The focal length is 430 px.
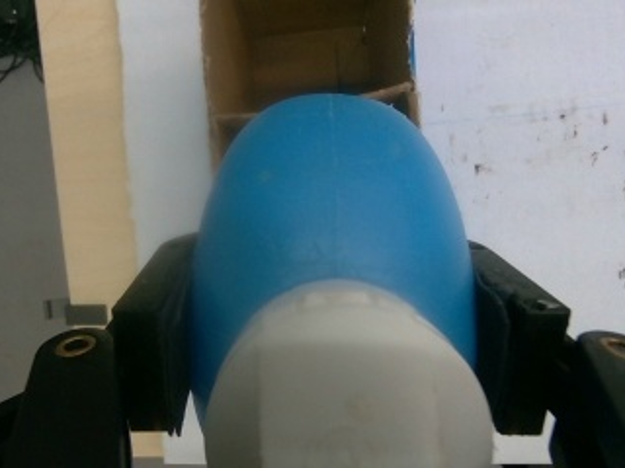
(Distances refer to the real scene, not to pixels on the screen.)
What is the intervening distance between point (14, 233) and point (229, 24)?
1125mm

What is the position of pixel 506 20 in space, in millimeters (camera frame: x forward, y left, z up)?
(352, -155, 172)

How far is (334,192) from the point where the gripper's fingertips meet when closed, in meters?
0.04

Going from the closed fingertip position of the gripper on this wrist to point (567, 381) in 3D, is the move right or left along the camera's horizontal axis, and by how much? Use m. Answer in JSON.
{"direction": "right", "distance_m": 0.044}

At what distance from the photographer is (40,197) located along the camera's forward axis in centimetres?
107.1

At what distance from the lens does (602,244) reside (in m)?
0.36

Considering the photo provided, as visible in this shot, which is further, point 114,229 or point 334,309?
point 114,229

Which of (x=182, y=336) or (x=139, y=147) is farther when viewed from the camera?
(x=139, y=147)

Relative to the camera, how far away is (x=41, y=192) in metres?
1.07

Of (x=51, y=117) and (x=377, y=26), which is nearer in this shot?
(x=377, y=26)

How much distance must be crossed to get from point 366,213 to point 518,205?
1.074ft

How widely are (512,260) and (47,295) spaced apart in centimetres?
115.0

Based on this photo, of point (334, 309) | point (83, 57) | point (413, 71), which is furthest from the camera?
point (83, 57)

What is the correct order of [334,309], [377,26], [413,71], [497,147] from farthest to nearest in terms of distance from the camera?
[497,147] → [377,26] → [413,71] → [334,309]

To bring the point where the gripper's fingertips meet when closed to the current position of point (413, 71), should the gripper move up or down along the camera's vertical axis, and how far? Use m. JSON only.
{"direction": "up", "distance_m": 0.082}

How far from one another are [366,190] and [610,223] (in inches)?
14.33

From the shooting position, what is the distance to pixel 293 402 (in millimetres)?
55

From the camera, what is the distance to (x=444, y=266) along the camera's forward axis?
0.08m

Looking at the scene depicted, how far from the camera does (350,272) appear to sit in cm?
7.2

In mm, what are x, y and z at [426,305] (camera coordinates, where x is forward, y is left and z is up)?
(77, -20, -13)

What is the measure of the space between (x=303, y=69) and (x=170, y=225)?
18.1 centimetres

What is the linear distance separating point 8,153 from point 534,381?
1330mm

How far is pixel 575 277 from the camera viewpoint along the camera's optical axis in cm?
36.6

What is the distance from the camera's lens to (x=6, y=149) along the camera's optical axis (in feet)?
3.50

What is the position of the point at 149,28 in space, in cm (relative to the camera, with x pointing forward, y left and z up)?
(36.9, 14.7, 18.6)

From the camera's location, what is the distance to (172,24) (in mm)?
368

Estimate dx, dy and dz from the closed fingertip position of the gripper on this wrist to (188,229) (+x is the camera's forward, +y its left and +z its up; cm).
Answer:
(26.7, 11.4, 1.2)
